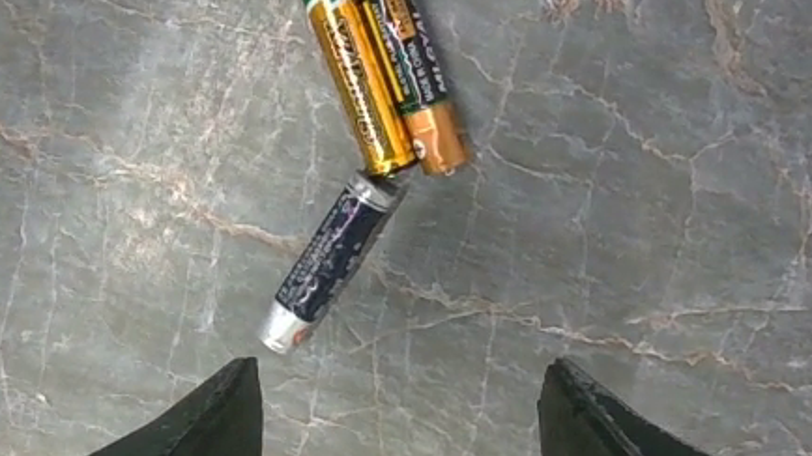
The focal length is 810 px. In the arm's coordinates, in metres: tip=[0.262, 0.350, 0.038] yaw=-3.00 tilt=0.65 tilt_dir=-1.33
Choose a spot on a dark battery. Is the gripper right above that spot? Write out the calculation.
Dark battery: at (328, 266)
Where the gripper would land: (411, 328)
Error right in the picture ~ -0.016 m
Error up in the picture ~ 0.015 m
Picture right, in the arm's axes = (cos(yaw), sin(yaw)) = (cos(-3.00), sin(-3.00)) = (-0.990, -0.141)
Picture up, in the arm's axes = (-sin(yaw), cos(yaw)) = (0.141, -0.990)
Move = error right * picture right + error up * picture up = -0.016 * (-0.990, -0.141) + 0.015 * (0.141, -0.990) = (0.018, -0.013) m
New position = tip + move = (0.262, 0.350) + (0.018, -0.013) = (0.280, 0.337) m
Distance to move = sqrt(0.018**2 + (-0.013)**2) = 0.022 m
Lined up (within 0.02 m)? 0.022 >= 0.02, so no
